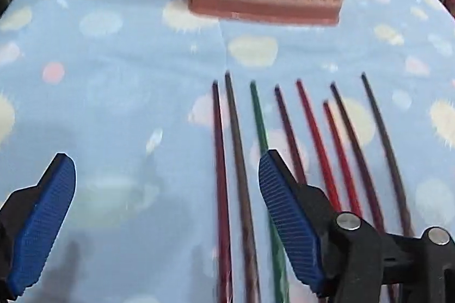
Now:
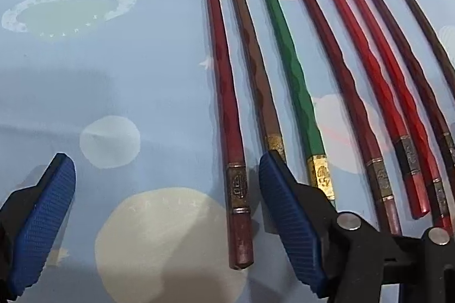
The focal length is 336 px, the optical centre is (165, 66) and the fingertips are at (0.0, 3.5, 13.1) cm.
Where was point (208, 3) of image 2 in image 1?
[217, 198]
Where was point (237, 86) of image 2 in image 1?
[234, 272]
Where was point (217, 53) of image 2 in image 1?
[221, 247]
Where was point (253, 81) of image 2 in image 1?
[246, 269]
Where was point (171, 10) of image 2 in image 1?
[186, 204]
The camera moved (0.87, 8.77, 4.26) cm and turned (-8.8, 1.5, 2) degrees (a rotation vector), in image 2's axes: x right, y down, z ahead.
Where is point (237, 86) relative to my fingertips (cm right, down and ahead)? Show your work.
Same point in image 1: (234, 272)
Lens distortion: too large to triangulate
Depth ≈ 14.9 cm
Right of the camera = (x − centre x) × depth ÷ focal length = (237 − 165) × 14.9 ÷ 336 = 3.2 cm
Down from the camera = (y − centre y) × depth ÷ focal length = (86 − 66) × 14.9 ÷ 336 = 0.9 cm
From the fingertips = (right, down, depth) − fingertips = (3.2, 0.9, 14.9) − (0.0, 3.5, 13.1) = (3.2, -2.6, 1.8) cm
Between the fingers? no
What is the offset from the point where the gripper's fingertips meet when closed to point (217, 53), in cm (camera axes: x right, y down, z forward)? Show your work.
Same point in image 1: (221, 247)
Lens distortion: too large to triangulate
Depth ≈ 16.0 cm
Right of the camera = (x − centre x) × depth ÷ focal length = (217 − 165) × 16.0 ÷ 336 = 2.5 cm
Down from the camera = (y − centre y) × depth ÷ focal length = (53 − 66) × 16.0 ÷ 336 = -0.6 cm
From the fingertips = (right, down, depth) − fingertips = (2.5, -0.6, 16.0) − (0.0, 3.5, 13.1) = (2.5, -4.1, 2.9) cm
Between the fingers? no
